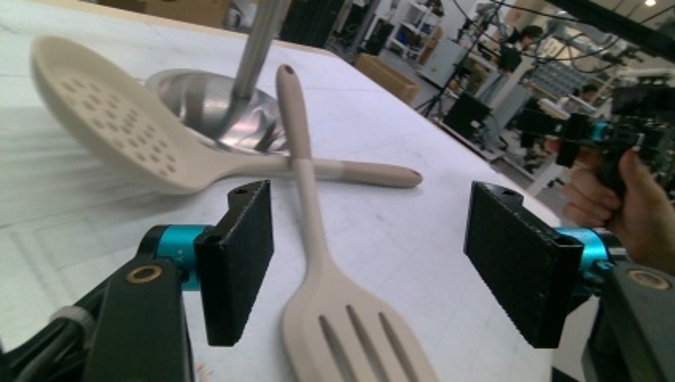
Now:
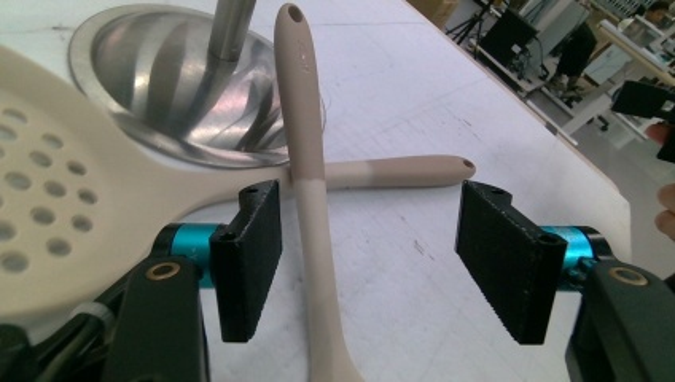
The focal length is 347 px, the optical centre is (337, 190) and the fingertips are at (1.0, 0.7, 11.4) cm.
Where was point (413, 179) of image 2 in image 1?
[374, 176]
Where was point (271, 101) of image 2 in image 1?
[274, 128]
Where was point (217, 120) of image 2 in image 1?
[239, 131]
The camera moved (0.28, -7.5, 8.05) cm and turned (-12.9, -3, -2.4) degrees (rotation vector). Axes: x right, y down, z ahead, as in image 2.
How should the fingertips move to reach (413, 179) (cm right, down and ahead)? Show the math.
Match in image 1: (374, 176)
Lens distortion: small
Corrected for the turn = (374, 176) rotated by (12.9, 3, 2.4) degrees = (396, 97)
Shift in y = 97 - 179 = -82 px
Pixels from centre = 97 - 190 = -93 px
Depth = (focal length * move down - pixels from centre * move ahead) / shift = (347 * (-7.5) - (-93) * 8.05) / (-82) = (-2602.5 - (-748.65)) / (-82) = -1853.85 / (-82) = 22.6 cm
Right of the camera = (x - centre x) * depth / focal length = (413 - 337) * 22.6 / 347 = 4.9 cm
Down from the camera = (y - centre y) * depth / focal length = (179 - 190) * 22.6 / 347 = -0.7 cm
From the fingertips = (right, down, depth) - fingertips = (4.9, -0.7, 22.6) - (1.0, 0.7, 11.4) = (3.9, -1.4, 11.2) cm
Is that point where the fingertips would close? no
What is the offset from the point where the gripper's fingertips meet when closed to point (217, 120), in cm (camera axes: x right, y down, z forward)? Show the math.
Match in image 1: (239, 131)
Lens distortion: small
Corrected for the turn = (239, 131) rotated by (12.9, 3, 2.4) degrees = (257, 43)
Shift in y = 43 - 120 = -77 px
Pixels from centre = 43 - 190 = -147 px
Depth = (focal length * move down - pixels from centre * move ahead) / shift = (347 * (-7.5) - (-147) * 8.05) / (-77) = (-2602.5 - (-1183.35)) / (-77) = -1419.15 / (-77) = 18.4 cm
Right of the camera = (x - centre x) * depth / focal length = (217 - 337) * 18.4 / 347 = -6.4 cm
Down from the camera = (y - centre y) * depth / focal length = (120 - 190) * 18.4 / 347 = -3.7 cm
From the fingertips = (right, down, depth) - fingertips = (-6.4, -3.7, 18.4) - (1.0, 0.7, 11.4) = (-7.4, -4.4, 7.0) cm
Is that point where the fingertips would close? no
